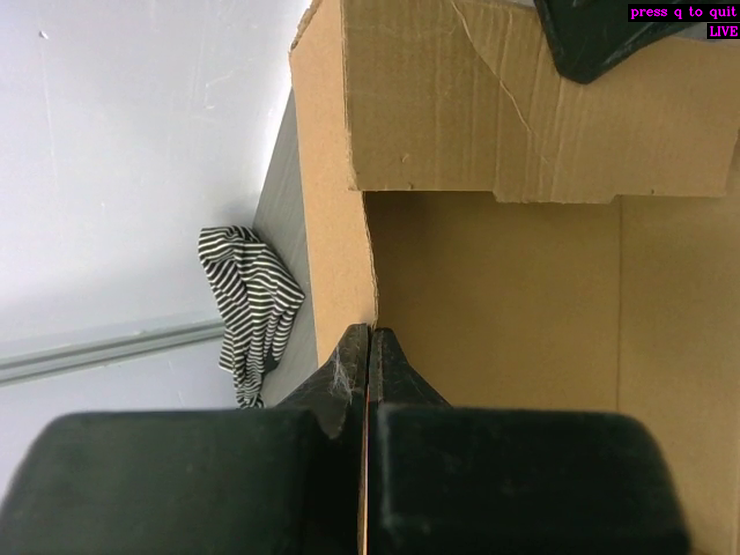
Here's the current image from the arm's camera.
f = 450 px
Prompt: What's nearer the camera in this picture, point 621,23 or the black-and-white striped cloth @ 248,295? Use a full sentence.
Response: Of point 621,23 and the black-and-white striped cloth @ 248,295, the lower depth value goes to point 621,23.

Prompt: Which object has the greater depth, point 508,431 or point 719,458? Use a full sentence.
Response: Checking point 508,431 against point 719,458, the farther from the camera turns out to be point 719,458.

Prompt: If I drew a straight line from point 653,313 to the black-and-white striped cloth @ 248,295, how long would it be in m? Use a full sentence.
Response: The straight-line distance between point 653,313 and the black-and-white striped cloth @ 248,295 is 0.488 metres.

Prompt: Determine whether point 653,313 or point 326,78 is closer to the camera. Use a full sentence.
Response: Between point 653,313 and point 326,78, the one more in the foreground is point 326,78.

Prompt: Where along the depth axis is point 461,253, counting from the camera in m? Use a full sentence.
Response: Point 461,253 sits 0.232 metres from the camera.

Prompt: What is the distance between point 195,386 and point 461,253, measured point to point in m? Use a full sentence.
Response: Measured in 3D, the distance from point 195,386 to point 461,253 is 0.649 metres.

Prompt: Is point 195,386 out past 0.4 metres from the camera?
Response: Yes.

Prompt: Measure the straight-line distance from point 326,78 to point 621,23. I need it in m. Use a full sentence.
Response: The direct distance between point 326,78 and point 621,23 works out to 0.088 metres.

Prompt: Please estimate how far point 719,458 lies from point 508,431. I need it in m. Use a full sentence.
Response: From point 719,458 to point 508,431 it is 0.284 metres.

